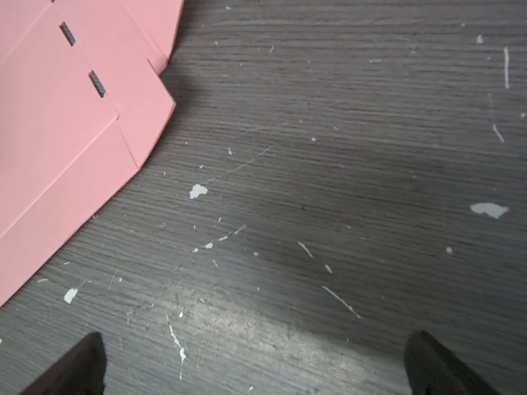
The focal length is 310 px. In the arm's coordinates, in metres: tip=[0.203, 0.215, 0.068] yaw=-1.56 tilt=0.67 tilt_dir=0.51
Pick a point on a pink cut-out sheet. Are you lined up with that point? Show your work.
Pink cut-out sheet: pixel (19, 148)
Spot straight below the gripper: (298, 296)
Gap right in the picture ≈ -0.192 m
Gap up in the picture ≈ 0.078 m
Picture right, in the arm's axes = (cos(yaw), sin(yaw)) = (cos(-1.56), sin(-1.56)) = (0.011, -1.000)
Picture up, in the arm's axes = (-sin(yaw), cos(yaw)) = (1.000, 0.011)
Move = gap right × picture right + gap up × picture up = -0.192 × (0.011, -1.000) + 0.078 × (1.000, 0.011) = (0.076, 0.193) m
Goal = tip + move = (0.203, 0.215) + (0.076, 0.193) = (0.279, 0.408) m
Distance to move = √(0.076² + 0.193²) = 0.207 m
Lined up (within 0.02 m)? 0.207 ≥ 0.02, so no
